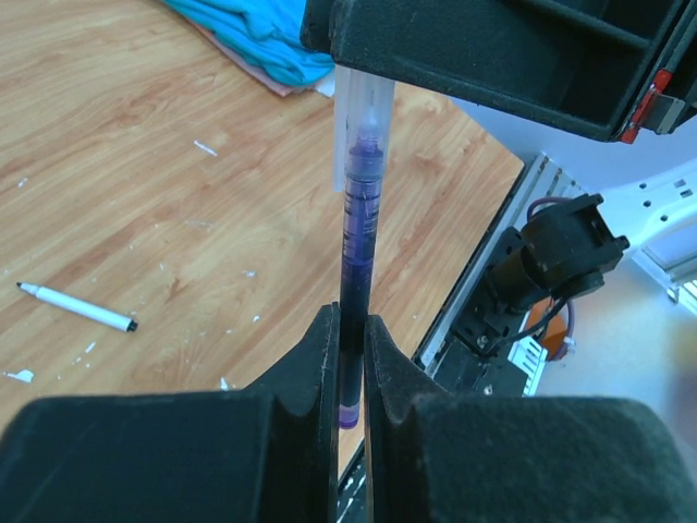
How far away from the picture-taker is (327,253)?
1.425 ft

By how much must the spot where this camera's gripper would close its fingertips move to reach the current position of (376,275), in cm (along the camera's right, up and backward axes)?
(2.3, 0.8, -29.9)

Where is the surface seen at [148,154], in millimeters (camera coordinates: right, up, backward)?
(-196, 106, -401)

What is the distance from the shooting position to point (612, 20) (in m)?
0.108

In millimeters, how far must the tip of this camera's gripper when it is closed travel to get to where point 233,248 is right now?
270

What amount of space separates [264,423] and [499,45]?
0.098 meters

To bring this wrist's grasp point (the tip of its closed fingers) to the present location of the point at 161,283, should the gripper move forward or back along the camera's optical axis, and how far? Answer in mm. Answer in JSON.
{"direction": "forward", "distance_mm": 202}

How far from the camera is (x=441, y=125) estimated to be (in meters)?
0.621

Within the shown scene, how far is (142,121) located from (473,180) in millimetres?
415

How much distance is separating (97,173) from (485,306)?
0.408 m

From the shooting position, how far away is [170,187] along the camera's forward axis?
15.53 inches

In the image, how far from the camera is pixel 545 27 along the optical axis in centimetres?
10.0

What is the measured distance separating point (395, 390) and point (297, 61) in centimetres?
49.5

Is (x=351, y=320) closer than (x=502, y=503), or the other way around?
(x=502, y=503)

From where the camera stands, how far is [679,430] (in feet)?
1.751

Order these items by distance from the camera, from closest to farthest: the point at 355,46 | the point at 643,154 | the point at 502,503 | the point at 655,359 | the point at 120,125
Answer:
the point at 502,503 → the point at 355,46 → the point at 120,125 → the point at 655,359 → the point at 643,154

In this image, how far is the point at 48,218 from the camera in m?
0.337

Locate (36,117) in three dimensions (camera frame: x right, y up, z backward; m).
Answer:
(-0.282, 0.131, -0.372)

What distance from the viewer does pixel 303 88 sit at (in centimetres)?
51.7

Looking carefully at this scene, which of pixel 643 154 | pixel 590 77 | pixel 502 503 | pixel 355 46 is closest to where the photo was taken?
pixel 502 503

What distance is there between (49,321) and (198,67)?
318mm

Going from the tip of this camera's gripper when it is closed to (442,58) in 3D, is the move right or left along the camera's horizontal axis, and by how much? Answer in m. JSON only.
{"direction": "right", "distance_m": 0.020}

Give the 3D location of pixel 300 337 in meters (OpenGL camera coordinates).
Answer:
(-0.049, -0.064, -0.381)

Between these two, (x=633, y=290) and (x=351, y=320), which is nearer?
(x=351, y=320)

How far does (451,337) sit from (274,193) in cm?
23.9

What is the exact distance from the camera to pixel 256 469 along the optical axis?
3.2cm

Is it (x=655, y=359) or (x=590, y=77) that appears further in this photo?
(x=655, y=359)
